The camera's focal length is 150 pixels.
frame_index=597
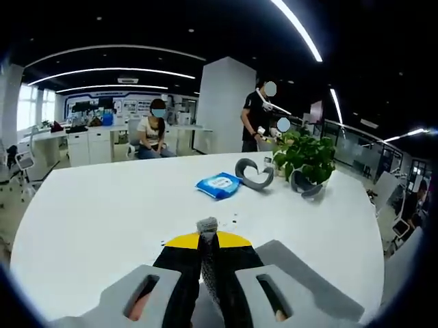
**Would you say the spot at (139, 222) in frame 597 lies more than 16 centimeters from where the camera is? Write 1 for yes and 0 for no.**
1

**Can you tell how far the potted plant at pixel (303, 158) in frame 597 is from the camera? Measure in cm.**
~60 centimeters

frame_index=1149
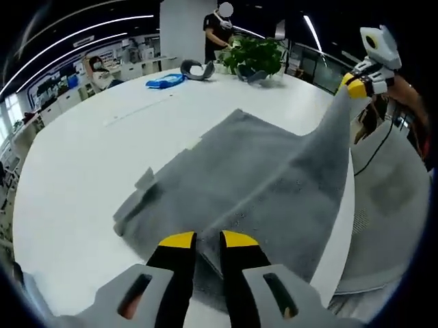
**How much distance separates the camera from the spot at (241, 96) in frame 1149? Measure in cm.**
~47 centimeters

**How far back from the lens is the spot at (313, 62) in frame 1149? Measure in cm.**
~423 centimeters

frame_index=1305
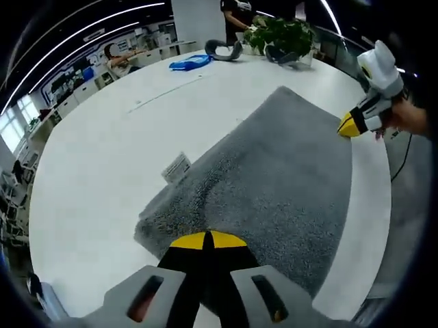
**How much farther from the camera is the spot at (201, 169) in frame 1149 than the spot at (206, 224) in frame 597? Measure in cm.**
11 centimeters

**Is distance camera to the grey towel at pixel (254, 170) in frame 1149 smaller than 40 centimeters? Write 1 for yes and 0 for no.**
1

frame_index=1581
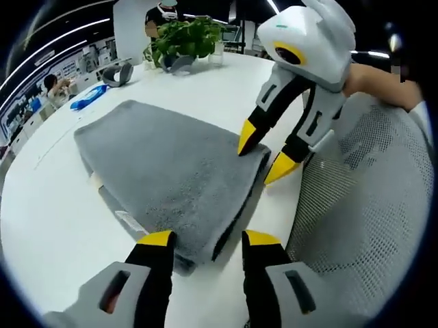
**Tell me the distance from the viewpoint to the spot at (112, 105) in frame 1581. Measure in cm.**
~34 centimeters

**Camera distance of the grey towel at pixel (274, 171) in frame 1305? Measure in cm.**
~14 centimeters

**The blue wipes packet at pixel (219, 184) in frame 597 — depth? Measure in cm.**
~54 centimeters

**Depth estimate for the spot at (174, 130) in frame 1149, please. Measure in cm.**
~29 centimeters

